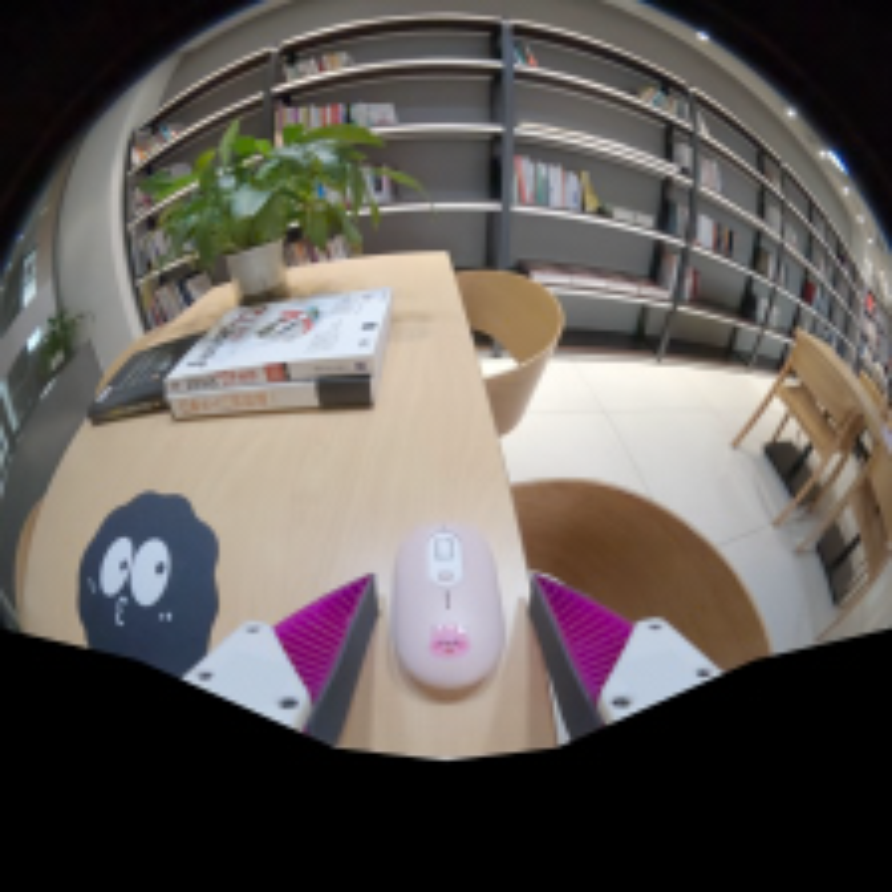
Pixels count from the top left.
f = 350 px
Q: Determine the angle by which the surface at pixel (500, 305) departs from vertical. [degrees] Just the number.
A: 19
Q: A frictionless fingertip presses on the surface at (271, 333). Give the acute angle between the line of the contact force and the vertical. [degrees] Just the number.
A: 0
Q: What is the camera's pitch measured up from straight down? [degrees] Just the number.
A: 46
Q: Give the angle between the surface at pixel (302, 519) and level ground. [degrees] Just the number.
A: 0
